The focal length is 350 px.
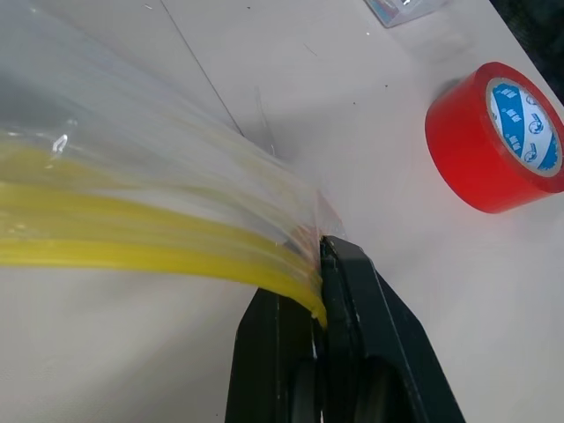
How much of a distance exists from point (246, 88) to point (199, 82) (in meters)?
0.03

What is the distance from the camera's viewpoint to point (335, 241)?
0.09m

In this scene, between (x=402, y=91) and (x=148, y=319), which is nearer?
(x=148, y=319)

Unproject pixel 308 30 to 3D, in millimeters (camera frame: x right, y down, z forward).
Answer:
(23, -134, 255)

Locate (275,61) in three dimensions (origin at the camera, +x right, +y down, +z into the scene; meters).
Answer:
(-0.001, -0.100, 0.231)

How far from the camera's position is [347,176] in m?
0.22

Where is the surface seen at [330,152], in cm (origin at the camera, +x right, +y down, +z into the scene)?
(3.4, -3.8, 22.3)

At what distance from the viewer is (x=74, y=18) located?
181mm

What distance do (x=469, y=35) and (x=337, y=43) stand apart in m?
0.18

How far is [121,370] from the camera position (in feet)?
0.45

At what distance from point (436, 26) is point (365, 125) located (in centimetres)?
16.9

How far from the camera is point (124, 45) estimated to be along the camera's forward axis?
188 mm

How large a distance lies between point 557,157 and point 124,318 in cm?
30.8

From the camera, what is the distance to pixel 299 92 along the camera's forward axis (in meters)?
0.23

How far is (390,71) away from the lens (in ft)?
0.92

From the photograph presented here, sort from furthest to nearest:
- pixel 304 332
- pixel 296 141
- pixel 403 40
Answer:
pixel 403 40, pixel 296 141, pixel 304 332

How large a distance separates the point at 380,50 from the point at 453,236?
0.16 meters

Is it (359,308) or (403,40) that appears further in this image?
(403,40)

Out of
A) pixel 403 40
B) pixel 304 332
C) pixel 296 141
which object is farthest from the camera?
pixel 403 40

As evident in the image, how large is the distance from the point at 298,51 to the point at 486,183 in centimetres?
16.4

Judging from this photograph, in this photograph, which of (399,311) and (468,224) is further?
(468,224)

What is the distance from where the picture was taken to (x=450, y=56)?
324mm

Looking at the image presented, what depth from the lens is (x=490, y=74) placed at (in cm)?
25.3
